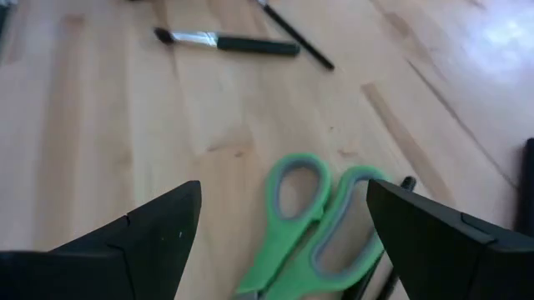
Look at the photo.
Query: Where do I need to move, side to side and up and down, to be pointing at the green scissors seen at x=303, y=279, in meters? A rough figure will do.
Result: Right: 0.01 m, down: 0.05 m
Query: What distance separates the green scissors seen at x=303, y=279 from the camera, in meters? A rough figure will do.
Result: 0.13 m
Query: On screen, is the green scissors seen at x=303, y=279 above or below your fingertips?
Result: Below
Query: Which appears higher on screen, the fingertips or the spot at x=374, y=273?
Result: The fingertips
